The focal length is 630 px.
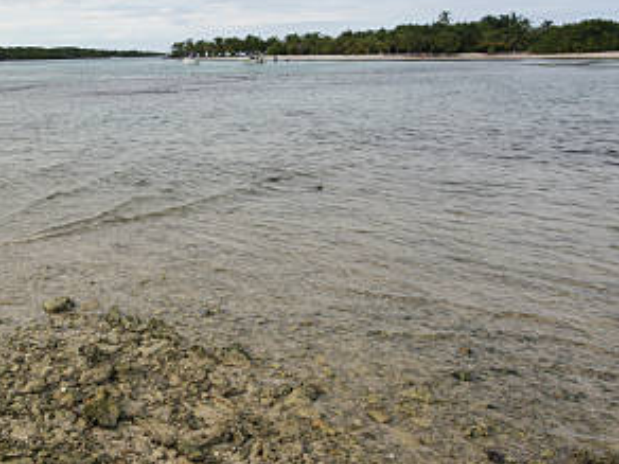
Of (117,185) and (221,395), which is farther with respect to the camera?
(117,185)

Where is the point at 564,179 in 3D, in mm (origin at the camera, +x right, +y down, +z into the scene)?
(7039, -1614, 19485)

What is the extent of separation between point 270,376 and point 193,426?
51.2 inches

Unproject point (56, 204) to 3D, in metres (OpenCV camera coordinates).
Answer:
(-6.20, -0.64, 14.54)

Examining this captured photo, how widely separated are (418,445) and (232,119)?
110 feet

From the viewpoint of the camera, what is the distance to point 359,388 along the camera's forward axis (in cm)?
675

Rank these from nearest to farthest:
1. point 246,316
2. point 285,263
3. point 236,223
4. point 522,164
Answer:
point 246,316 → point 285,263 → point 236,223 → point 522,164

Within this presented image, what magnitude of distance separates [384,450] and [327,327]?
2679mm

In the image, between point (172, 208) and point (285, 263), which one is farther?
point (172, 208)

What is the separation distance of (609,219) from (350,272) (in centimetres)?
704

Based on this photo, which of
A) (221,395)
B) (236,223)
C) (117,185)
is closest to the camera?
(221,395)

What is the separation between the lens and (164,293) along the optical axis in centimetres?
913

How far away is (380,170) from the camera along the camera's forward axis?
20.6 m

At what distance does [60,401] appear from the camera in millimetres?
5856

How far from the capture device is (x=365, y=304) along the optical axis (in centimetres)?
917

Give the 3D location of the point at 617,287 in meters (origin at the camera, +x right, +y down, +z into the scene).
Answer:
(4.40, 0.74, 10.44)

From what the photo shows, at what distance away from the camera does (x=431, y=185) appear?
1825 centimetres

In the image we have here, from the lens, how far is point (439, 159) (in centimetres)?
2297

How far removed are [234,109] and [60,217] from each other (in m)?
33.7

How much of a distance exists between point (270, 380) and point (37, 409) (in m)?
2.35

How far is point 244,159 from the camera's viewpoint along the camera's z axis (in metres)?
22.3

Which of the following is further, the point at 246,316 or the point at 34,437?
the point at 246,316

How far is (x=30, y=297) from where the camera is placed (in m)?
8.57
